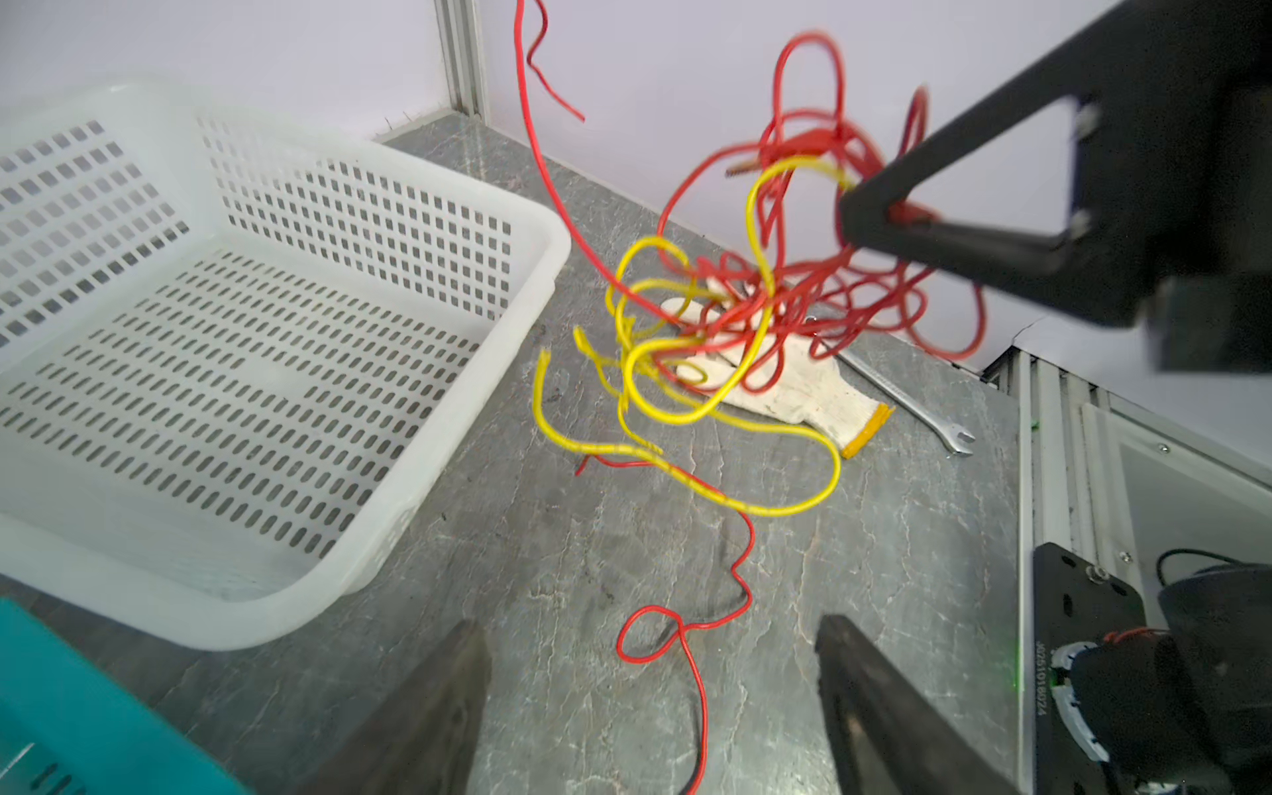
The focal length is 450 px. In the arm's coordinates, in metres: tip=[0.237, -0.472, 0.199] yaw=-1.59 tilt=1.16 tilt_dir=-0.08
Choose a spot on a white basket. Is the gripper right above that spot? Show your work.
White basket: pixel (538, 235)
Where the gripper would land: (589, 732)
Error right in the image: about -0.058 m
Error up in the image: about 0.245 m
Image right, in the arm's axes = (cos(yaw), sin(yaw)) = (cos(-1.59), sin(-1.59)) = (-0.019, -1.000)
Image up, in the arm's axes = (-sin(yaw), cos(yaw)) = (1.000, -0.019)
Move = error right * image right + error up * image up = -0.058 * (-0.019, -1.000) + 0.245 * (1.000, -0.019) = (0.246, 0.053) m
Target = tip + move = (0.237, -0.472) + (0.246, 0.053) = (0.483, -0.419) m
Length of the move = sqrt(0.246^2 + 0.053^2) = 0.252 m
Lined up (within 0.02 m)? 0.252 >= 0.02, so no
